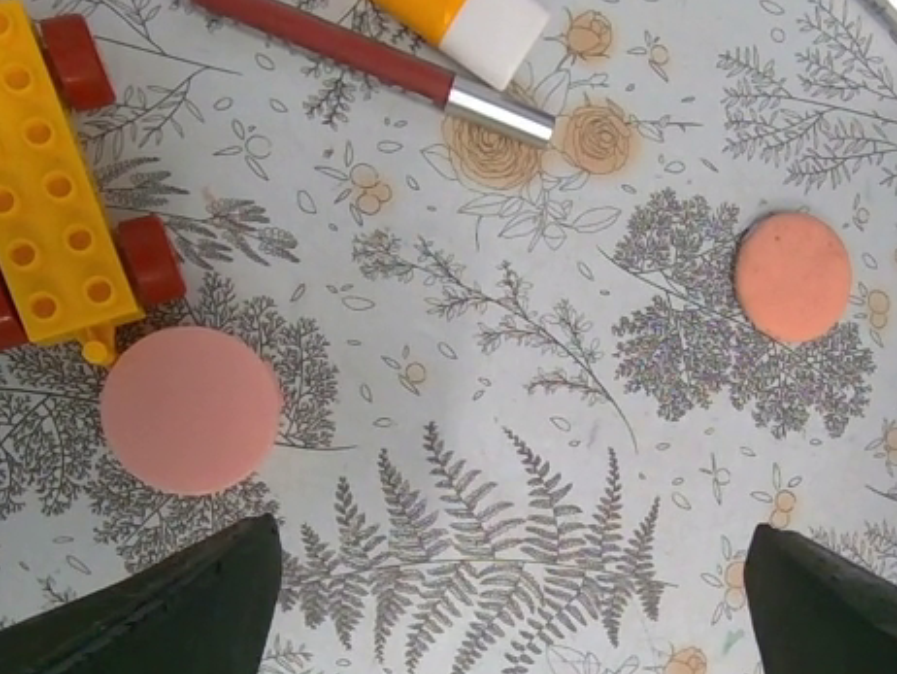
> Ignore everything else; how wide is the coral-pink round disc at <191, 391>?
About 0.054 metres.
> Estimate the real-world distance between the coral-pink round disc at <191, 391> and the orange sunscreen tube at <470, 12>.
My estimate is 0.159 metres.
